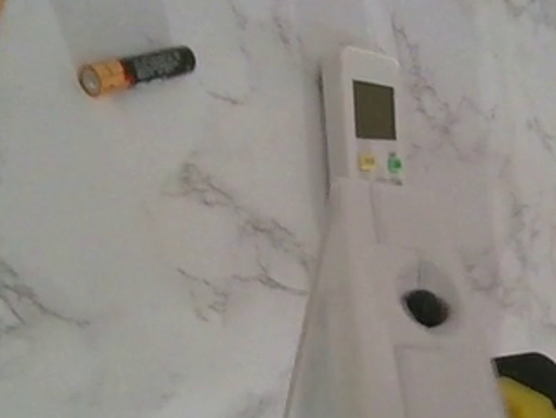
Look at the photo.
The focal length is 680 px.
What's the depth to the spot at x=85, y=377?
22.2 cm
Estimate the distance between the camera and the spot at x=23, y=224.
21.2 cm
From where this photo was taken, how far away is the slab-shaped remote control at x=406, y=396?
5.8 cm
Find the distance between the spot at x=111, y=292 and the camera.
23.2 cm
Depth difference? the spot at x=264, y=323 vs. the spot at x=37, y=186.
7.1 cm
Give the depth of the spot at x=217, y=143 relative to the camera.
27.4 cm
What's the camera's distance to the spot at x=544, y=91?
57.4 cm
